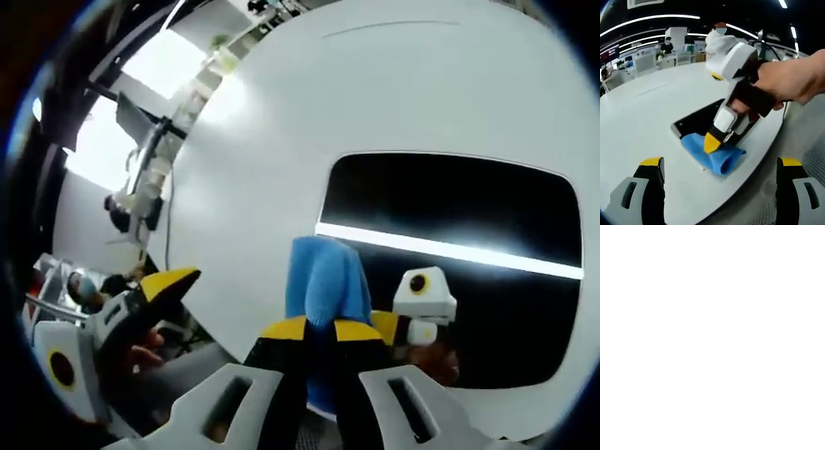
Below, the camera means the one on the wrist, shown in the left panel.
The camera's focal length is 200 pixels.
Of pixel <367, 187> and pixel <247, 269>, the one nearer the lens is pixel <367, 187>.
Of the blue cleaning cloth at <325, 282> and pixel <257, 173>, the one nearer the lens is the blue cleaning cloth at <325, 282>.
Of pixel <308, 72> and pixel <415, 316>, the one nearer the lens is pixel <415, 316>.
